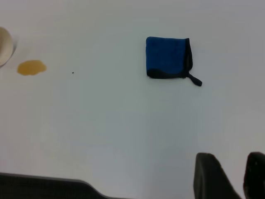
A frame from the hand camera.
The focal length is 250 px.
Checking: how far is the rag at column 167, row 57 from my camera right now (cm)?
59.8 cm.

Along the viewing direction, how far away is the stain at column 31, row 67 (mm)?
595 mm.

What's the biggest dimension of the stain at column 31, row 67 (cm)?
6.6 cm.

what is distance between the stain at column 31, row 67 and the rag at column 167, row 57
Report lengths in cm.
32.1 cm.

